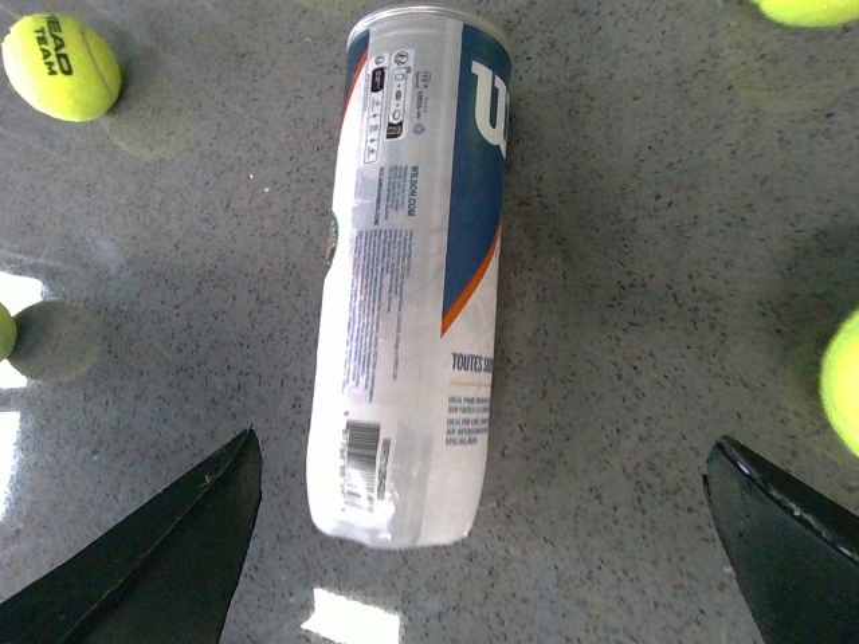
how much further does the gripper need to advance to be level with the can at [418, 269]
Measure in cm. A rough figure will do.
Estimated 11 centimetres.
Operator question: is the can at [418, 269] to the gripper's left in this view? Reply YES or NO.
YES
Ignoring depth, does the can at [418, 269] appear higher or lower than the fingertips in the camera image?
In the camera image, the can at [418, 269] appears higher than the fingertips.
